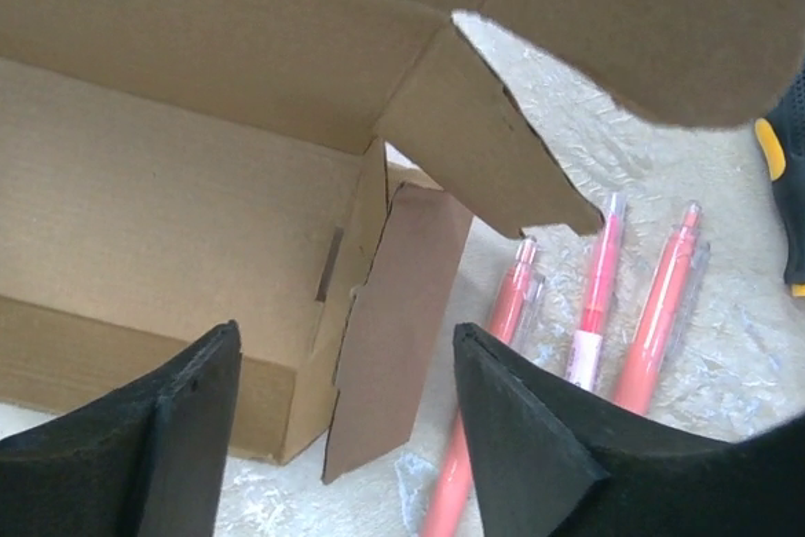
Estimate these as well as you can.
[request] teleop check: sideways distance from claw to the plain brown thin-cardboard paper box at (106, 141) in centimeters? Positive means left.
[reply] 9.0
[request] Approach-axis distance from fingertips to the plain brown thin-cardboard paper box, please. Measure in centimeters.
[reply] 9.0
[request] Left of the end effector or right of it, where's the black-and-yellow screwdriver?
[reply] right
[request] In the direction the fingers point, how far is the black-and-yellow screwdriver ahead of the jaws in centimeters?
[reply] 7.6
